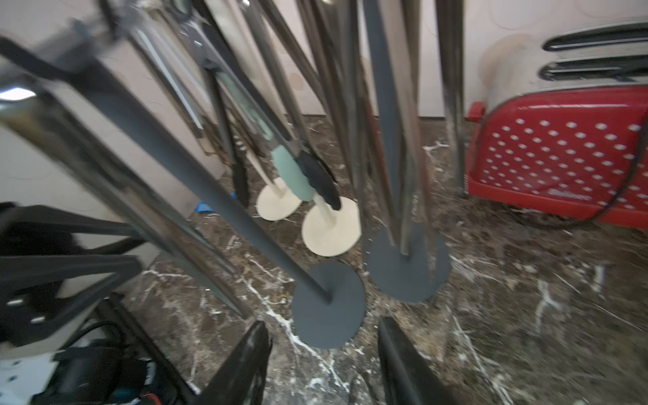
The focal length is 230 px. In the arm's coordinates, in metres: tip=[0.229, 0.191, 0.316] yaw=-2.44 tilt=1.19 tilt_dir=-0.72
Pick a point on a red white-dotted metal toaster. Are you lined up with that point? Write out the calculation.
Red white-dotted metal toaster: at (552, 152)
Going straight down, the gripper lands at: (397, 383)
Gap right in the picture ≈ 0.252 m
Gap up in the picture ≈ 0.216 m
Picture right, in the arm's axes = (cos(yaw), sin(yaw)) = (cos(-2.44), sin(-2.44)) = (-0.764, -0.645)
Picture up, in the arm's axes = (-sin(yaw), cos(yaw)) = (0.645, -0.764)
Move = gap right × picture right + gap up × picture up = 0.252 × (-0.764, -0.645) + 0.216 × (0.645, -0.764) = (-0.053, -0.328) m
New position = tip + move = (0.229, 0.191) + (-0.053, -0.328) = (0.176, -0.137) m
Distance to move = √((-0.053)² + (-0.328)²) = 0.332 m
Lined up (within 0.02 m)? 0.332 ≥ 0.02, so no
